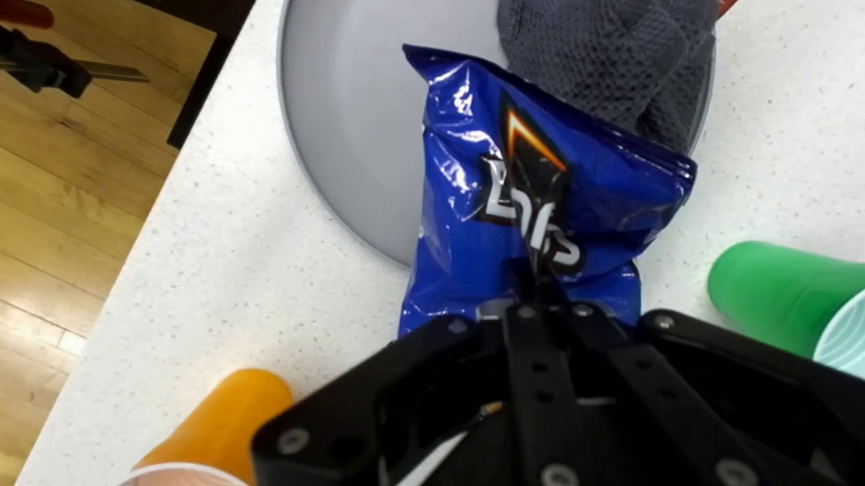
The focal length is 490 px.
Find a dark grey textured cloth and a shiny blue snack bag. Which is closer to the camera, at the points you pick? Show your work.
Dark grey textured cloth: at (613, 52), depth ≈ 22.5 cm
Shiny blue snack bag: at (548, 183), depth ≈ 14.9 cm
Depths: 14.9 < 22.5
Closer: shiny blue snack bag
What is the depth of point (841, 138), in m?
0.34
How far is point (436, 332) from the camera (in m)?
0.12
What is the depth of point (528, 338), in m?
0.11
